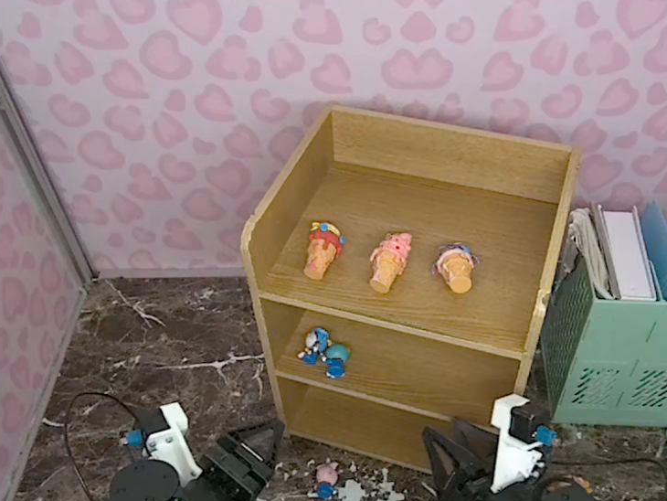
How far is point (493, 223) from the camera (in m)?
0.842
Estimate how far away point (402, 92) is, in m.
1.023
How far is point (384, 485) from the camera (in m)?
0.969
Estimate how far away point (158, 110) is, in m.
1.036
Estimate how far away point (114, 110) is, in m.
1.034
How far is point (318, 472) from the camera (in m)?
0.966
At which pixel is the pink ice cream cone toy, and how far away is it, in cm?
(386, 260), 75.7 cm
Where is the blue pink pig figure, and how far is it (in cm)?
(327, 473), 95.5 cm
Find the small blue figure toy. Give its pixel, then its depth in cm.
(316, 341), 88.4 cm
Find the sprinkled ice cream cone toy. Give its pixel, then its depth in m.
(326, 242), 0.772 m
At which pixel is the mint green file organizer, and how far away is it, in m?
(610, 360), 0.909 m
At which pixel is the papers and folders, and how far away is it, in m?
(639, 252), 0.881 m
